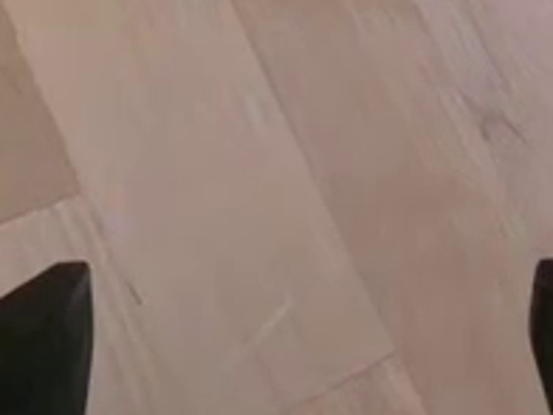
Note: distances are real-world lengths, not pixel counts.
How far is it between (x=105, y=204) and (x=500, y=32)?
0.110 meters

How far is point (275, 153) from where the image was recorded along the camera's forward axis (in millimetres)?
178

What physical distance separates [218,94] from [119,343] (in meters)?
0.052

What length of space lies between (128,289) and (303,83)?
58 millimetres

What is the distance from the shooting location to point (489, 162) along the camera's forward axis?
20.4cm

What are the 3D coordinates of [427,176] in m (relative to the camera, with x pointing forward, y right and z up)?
(0.195, 0.031, 0.007)

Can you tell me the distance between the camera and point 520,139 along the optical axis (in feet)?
0.690

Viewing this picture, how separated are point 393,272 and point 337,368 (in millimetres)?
24

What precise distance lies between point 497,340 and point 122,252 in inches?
3.20

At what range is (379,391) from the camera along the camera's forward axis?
0.573 ft

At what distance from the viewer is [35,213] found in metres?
0.152

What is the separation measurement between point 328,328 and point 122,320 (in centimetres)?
4.0

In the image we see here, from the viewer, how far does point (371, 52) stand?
197mm

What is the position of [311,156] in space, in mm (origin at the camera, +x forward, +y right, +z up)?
(182, 7, 10)

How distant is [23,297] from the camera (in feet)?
0.304

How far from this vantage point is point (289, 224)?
17.5 centimetres

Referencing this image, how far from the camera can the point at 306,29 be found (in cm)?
19.0

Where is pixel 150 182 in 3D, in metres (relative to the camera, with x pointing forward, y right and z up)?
(0.164, -0.023, 0.005)
